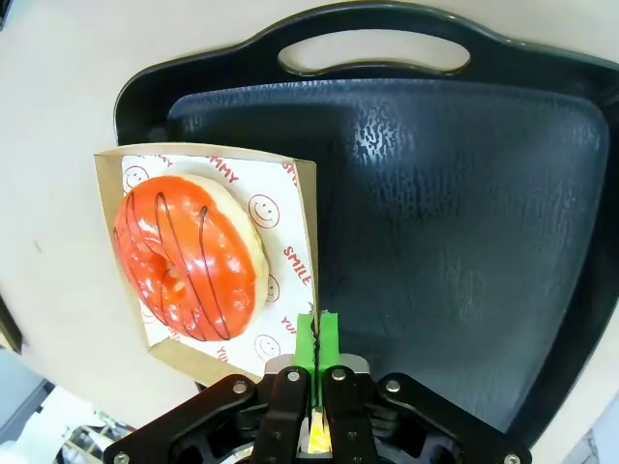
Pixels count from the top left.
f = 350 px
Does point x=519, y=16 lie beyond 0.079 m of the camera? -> Yes.
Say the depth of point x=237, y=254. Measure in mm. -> Roughly 128 mm.
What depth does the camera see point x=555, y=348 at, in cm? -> Roughly 18.7 cm.
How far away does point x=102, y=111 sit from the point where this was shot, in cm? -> Roughly 19.5 cm.
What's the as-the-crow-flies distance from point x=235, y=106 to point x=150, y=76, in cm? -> Roughly 4.9 cm.
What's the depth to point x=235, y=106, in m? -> Roughly 0.174 m.
